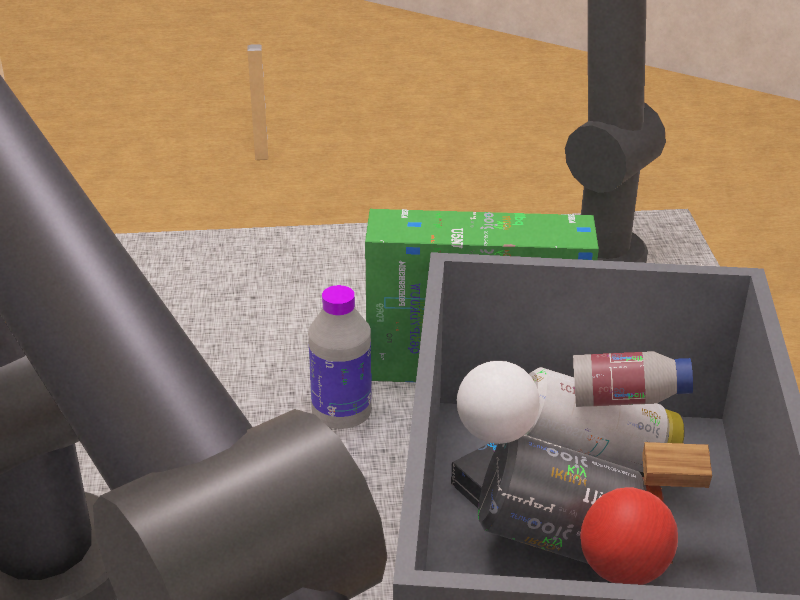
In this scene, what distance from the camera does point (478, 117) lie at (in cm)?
347.4

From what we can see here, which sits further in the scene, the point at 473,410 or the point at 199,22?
the point at 199,22

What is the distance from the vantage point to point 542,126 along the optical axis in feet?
11.255

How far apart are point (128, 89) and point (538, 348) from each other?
106.26 inches

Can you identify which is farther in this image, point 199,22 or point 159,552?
point 199,22

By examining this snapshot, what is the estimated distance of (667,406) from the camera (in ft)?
3.913

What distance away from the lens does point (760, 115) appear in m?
3.493

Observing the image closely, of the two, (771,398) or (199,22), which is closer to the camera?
(771,398)

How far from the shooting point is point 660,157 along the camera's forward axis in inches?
129.36

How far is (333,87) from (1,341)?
9.289ft

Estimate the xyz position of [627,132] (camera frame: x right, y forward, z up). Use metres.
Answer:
(0.236, 1.280, 0.174)

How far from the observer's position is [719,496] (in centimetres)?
110.8

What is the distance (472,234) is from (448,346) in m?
0.109

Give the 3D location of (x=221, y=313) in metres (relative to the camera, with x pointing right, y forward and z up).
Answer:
(-0.194, 1.341, -0.015)

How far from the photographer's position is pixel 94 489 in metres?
1.116

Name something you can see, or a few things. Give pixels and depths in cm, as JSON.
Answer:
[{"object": "block", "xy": [676, 465], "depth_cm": 99.7}]

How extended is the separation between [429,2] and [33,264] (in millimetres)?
3525

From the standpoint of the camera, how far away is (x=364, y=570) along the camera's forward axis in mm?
623
